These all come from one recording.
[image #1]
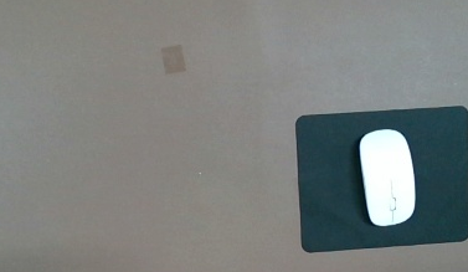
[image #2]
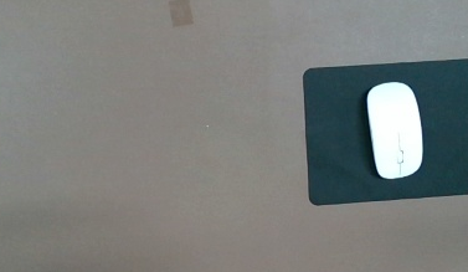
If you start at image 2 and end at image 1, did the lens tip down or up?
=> up
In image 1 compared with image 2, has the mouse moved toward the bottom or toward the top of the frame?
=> toward the bottom
